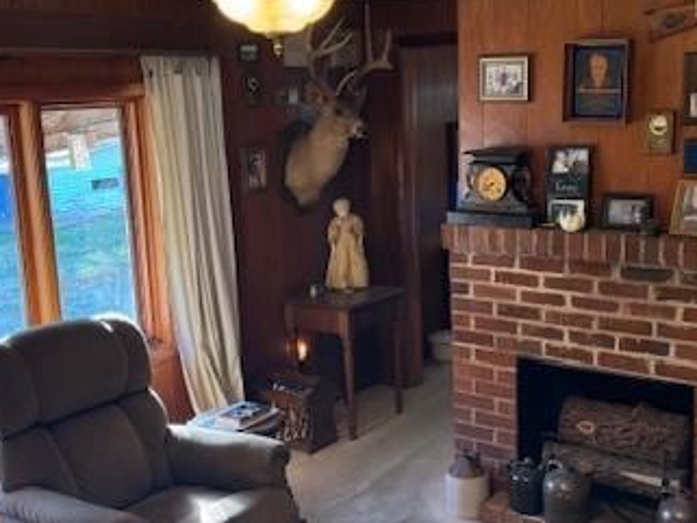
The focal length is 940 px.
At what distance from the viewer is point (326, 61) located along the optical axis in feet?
17.4

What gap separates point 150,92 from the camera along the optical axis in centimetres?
448

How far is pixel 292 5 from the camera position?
2.18 m

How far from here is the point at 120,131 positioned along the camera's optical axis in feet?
15.1

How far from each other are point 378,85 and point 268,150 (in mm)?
882

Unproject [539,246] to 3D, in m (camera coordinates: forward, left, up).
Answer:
(3.82, -0.78, 0.06)

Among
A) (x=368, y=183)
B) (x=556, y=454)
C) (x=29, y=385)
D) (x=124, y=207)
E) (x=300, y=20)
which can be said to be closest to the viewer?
(x=300, y=20)

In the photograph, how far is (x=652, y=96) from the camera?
354 centimetres

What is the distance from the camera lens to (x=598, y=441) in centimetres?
391

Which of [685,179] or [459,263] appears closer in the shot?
[685,179]

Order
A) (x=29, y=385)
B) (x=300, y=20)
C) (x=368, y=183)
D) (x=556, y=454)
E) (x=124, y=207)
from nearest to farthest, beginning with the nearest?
(x=300, y=20), (x=29, y=385), (x=556, y=454), (x=124, y=207), (x=368, y=183)

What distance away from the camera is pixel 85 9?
4136 mm

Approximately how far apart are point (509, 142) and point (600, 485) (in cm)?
151

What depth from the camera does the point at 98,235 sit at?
457cm

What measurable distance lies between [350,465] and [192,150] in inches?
69.5

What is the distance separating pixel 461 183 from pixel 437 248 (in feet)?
6.93

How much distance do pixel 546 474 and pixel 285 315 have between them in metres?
1.89

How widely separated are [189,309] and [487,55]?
6.38 feet

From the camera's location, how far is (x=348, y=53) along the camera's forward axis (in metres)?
5.47

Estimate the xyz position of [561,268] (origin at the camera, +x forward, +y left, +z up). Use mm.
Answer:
(3829, -877, -27)

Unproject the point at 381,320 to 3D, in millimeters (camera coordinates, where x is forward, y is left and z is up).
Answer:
(5209, -183, -327)

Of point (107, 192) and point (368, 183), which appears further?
point (368, 183)
